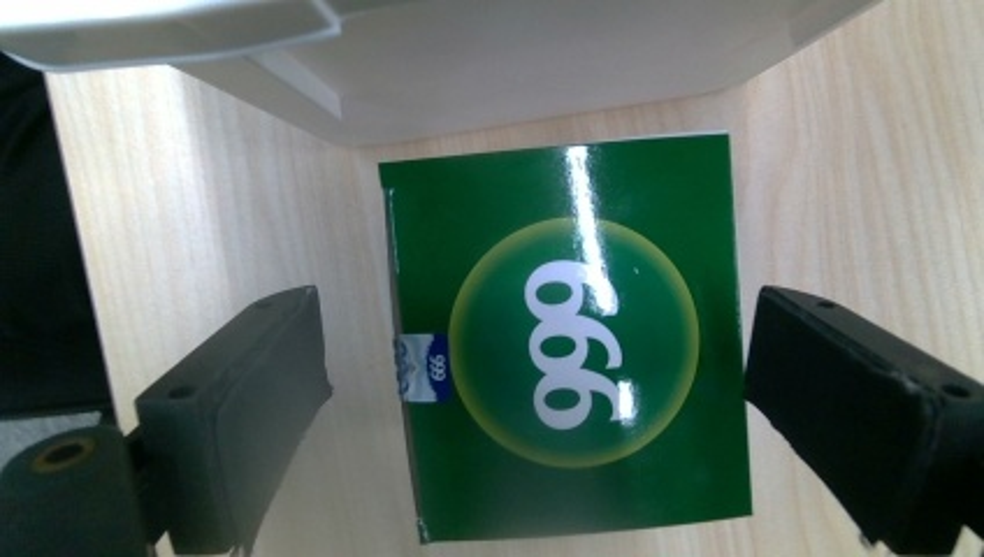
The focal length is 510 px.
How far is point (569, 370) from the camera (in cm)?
11.0
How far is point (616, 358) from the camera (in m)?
0.110
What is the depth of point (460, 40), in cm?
9.2
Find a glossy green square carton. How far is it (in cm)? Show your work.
Location: (565, 275)
Opposite edges: (398, 354), (738, 325)
Apparent size = √((738 − 398)² + (354 − 325)²) = 341 px
Actual size ≈ 7.5 cm
Depth = focal length × actual size / apparent size = 510 × 7.5 / 341 = 11.2 cm
